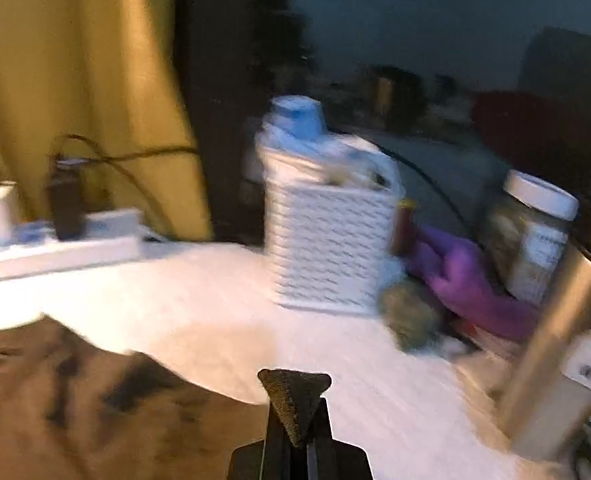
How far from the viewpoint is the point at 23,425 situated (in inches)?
8.23

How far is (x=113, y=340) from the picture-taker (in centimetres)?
30.0

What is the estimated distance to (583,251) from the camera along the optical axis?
0.177 metres

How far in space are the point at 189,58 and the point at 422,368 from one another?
1.112 ft

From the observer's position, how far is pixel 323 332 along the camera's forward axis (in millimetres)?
326

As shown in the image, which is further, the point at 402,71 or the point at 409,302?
the point at 402,71

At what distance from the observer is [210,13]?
0.344 meters

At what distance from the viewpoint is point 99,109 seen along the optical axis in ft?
1.202

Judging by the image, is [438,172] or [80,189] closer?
[80,189]

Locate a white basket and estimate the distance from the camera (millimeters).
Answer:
(333, 243), 315 millimeters

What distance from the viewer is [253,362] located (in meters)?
0.293

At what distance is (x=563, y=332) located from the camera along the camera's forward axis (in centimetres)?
18.6

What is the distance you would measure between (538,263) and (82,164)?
41.6 centimetres

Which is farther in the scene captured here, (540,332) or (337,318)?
(337,318)

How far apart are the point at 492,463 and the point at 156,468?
0.691 feet

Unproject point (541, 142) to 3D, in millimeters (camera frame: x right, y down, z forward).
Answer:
(268, -118, 397)

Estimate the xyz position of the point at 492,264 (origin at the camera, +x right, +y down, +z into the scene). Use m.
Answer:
(0.157, 0.015, 0.307)

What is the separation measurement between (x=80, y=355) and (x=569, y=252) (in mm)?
327
